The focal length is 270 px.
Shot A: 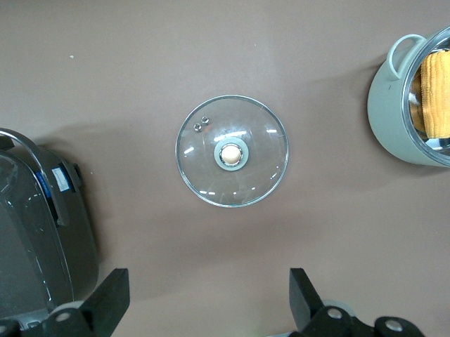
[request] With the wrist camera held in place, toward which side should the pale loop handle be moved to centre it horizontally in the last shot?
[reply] left
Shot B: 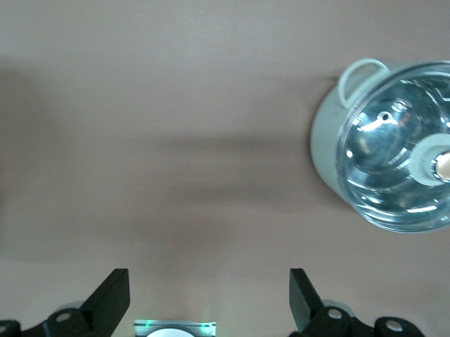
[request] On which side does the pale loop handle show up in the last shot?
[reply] right
